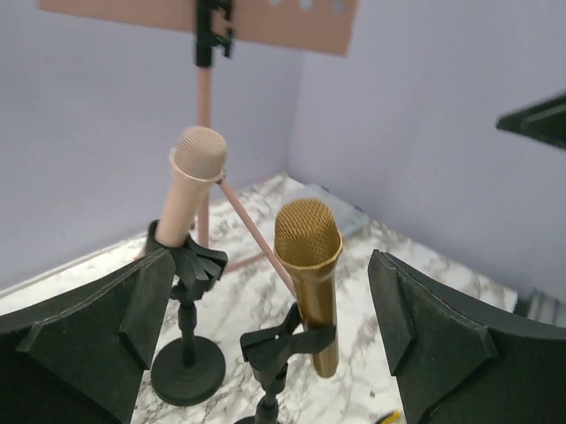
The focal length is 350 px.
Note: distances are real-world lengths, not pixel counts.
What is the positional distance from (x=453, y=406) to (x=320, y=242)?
153mm

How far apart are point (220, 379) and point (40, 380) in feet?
1.62

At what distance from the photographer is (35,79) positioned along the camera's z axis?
1.675 ft

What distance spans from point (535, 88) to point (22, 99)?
0.88 meters

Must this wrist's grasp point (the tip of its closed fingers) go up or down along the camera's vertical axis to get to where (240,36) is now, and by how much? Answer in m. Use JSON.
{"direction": "up", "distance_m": 0.266}

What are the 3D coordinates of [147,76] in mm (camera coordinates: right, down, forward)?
(-258, -261, 640)

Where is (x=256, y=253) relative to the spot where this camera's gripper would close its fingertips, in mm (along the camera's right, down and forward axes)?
(-58, 63, 630)

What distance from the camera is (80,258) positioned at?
27.25 inches

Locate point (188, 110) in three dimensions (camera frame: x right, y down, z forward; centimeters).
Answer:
(-20.9, -22.8, 74.5)

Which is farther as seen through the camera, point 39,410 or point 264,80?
point 264,80

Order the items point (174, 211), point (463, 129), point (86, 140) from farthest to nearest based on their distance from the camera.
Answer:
point (463, 129) > point (86, 140) > point (174, 211)

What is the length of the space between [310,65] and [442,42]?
1.141 feet

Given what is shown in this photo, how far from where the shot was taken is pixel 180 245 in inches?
15.30

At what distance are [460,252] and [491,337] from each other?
89.7 centimetres

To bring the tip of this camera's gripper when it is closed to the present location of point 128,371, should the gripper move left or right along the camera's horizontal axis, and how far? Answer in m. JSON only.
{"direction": "left", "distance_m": 0.044}

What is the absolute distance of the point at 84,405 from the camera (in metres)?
0.09

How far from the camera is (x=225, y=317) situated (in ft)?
2.04

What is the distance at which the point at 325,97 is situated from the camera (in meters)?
0.95

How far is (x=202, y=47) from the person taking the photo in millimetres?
427

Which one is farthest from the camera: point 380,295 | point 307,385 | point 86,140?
point 86,140

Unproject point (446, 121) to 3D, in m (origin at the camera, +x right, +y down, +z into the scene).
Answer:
(0.362, -0.215, 0.777)

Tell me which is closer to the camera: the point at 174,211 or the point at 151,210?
the point at 174,211

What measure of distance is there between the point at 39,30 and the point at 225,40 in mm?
289

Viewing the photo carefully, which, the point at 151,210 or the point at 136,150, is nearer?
the point at 136,150

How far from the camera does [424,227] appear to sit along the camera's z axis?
903 mm

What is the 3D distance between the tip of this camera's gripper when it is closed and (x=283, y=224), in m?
0.08

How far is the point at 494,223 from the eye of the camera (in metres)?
0.79
